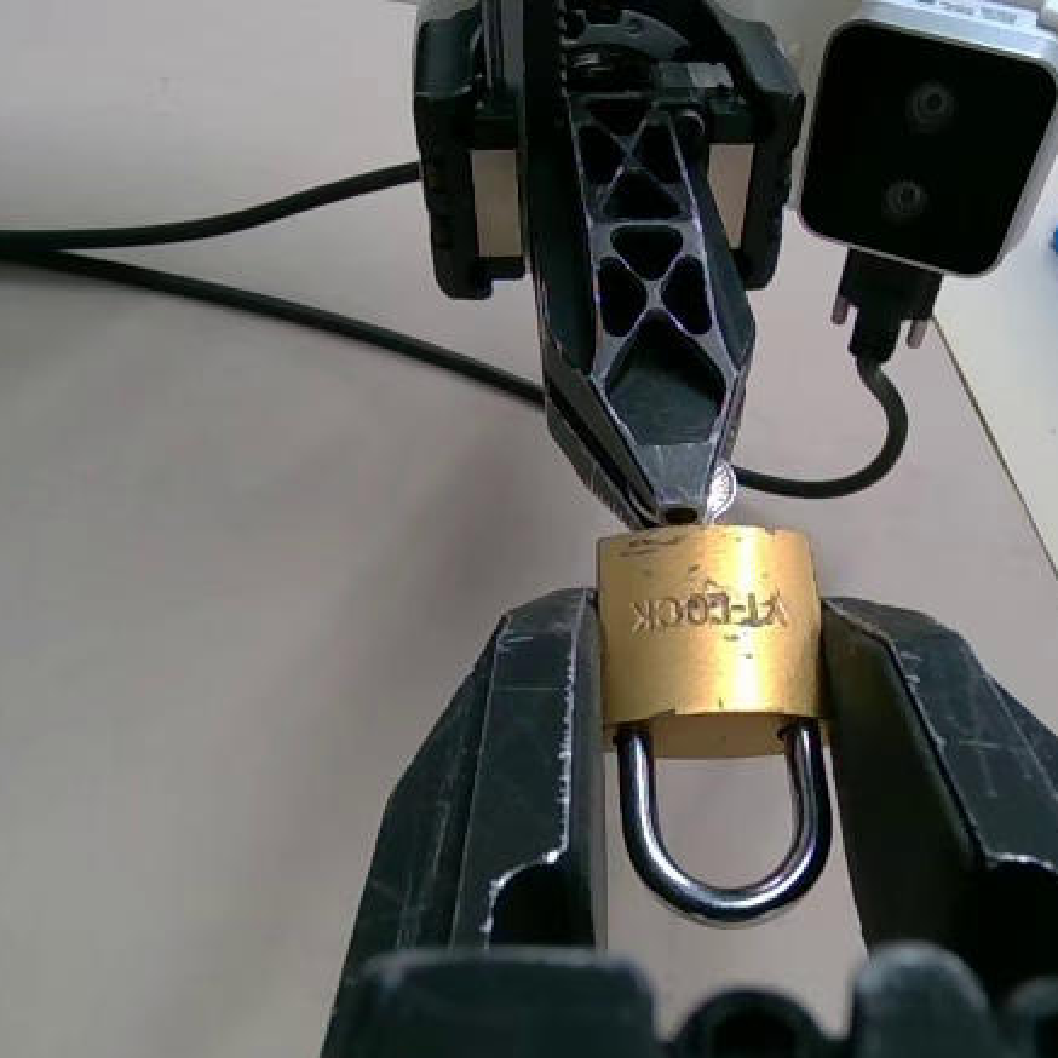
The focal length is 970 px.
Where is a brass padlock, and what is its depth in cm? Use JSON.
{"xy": [710, 606], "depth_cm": 9.9}
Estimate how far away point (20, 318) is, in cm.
24.4
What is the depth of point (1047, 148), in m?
0.161
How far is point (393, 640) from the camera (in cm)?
22.8
